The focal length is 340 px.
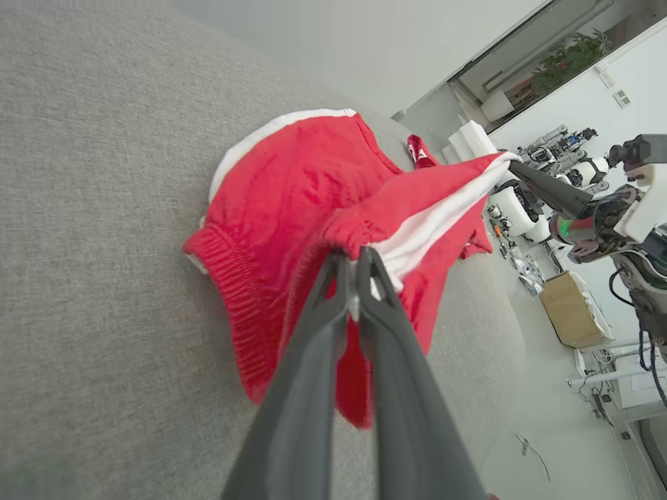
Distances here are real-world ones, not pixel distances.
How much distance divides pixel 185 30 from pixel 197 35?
0.01 meters

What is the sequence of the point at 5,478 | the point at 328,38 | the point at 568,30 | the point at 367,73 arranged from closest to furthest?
the point at 5,478 → the point at 328,38 → the point at 367,73 → the point at 568,30

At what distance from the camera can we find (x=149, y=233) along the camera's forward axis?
166 millimetres

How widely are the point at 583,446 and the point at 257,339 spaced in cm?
210.7

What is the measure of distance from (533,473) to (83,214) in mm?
1497

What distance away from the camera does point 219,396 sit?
0.16 metres

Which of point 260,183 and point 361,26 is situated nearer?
point 260,183

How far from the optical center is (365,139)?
376 millimetres

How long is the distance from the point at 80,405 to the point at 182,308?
2.07 inches

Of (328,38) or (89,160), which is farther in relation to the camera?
(328,38)

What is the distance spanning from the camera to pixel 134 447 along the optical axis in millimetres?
128

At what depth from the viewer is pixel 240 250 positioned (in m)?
0.18

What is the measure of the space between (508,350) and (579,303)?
215.5 cm

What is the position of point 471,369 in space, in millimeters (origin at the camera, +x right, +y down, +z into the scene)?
(151, 130, 367)

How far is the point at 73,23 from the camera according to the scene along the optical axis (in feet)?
0.63

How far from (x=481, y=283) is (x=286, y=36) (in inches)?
24.82

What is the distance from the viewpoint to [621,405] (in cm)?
211.5

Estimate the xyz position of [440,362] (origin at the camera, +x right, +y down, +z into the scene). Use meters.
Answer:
(0.101, 0.105, 0.317)

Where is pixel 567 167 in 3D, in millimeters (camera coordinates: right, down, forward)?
(2249, -790, 3116)

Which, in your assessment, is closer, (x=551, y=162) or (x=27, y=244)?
(x=27, y=244)

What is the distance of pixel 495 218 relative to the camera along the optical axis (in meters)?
2.39

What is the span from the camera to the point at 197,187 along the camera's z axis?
7.82 inches

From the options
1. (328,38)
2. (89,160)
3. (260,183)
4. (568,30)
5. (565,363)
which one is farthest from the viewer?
(568,30)
